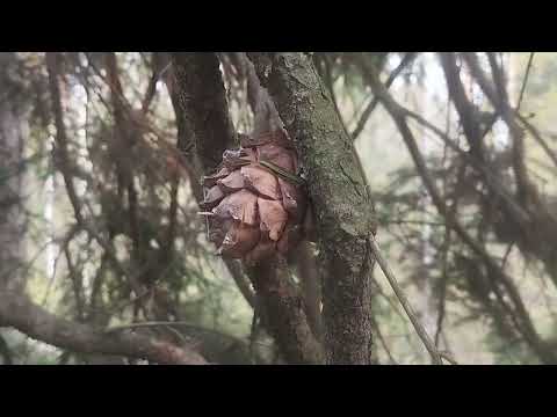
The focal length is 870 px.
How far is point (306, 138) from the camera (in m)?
0.465
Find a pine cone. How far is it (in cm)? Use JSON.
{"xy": [255, 199], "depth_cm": 46.8}
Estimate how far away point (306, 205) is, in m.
0.479
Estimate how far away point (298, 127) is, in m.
0.466
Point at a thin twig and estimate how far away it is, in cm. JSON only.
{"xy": [405, 302], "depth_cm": 47.0}
